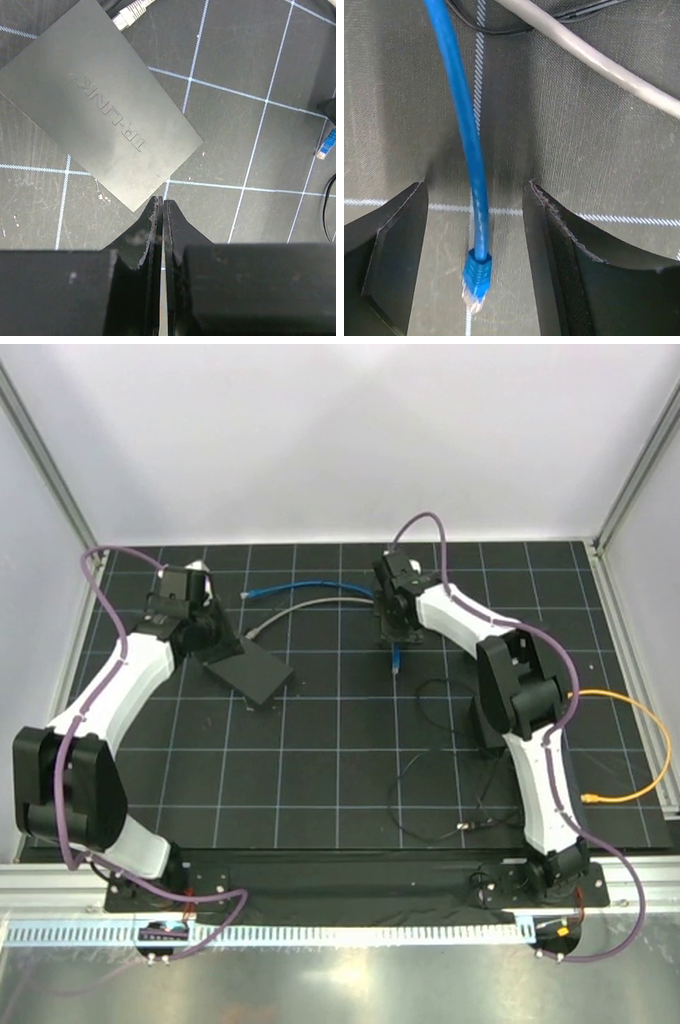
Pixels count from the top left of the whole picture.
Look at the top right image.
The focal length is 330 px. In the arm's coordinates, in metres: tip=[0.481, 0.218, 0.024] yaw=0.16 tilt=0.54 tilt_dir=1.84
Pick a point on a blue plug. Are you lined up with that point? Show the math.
Blue plug: pixel (477, 274)
Spot straight below the gripper: (473, 192)
Offset right in the image ≈ 0.002 m
Offset up in the image ≈ -0.038 m
Image right, in the arm's axes = (cos(yaw), sin(yaw)) = (cos(0.16), sin(0.16)) = (0.987, 0.159)
Image up, in the arm's axes = (-sin(yaw), cos(yaw)) = (-0.159, 0.987)
Move = offset right × image right + offset up × image up = 0.002 × (0.987, 0.159) + (-0.038) × (-0.159, 0.987) = (0.008, -0.037) m
Goal = tip + move = (0.481, 0.218) + (0.008, -0.037) = (0.489, 0.181) m
Distance to move = √(0.008² + (-0.037)²) = 0.038 m
Lined up (within 0.02 m)? 0.038 ≥ 0.02, so no
